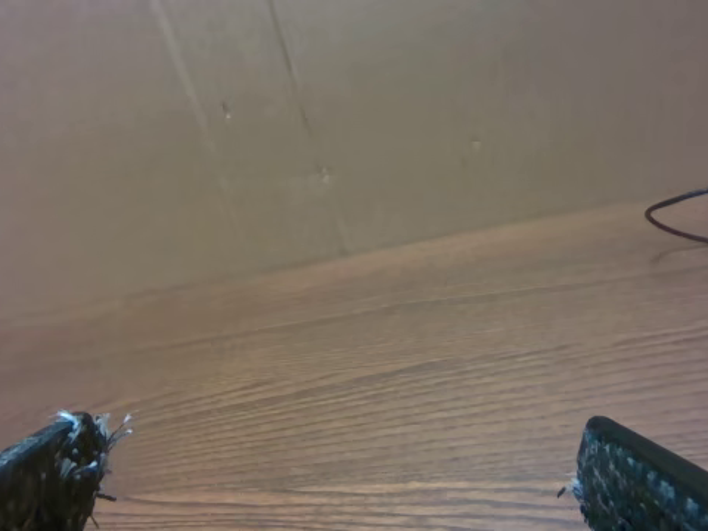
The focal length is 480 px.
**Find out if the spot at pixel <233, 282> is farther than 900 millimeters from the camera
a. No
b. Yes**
a.

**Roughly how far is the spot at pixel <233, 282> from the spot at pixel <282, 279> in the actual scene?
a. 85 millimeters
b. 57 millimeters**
a.

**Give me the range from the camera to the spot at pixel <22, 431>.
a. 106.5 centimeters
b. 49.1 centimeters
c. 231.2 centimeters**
b.

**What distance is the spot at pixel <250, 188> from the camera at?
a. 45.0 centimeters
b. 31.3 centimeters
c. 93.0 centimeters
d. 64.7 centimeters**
d.

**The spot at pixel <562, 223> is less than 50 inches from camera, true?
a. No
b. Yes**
b.

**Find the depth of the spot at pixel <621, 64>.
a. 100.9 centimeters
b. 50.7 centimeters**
b.

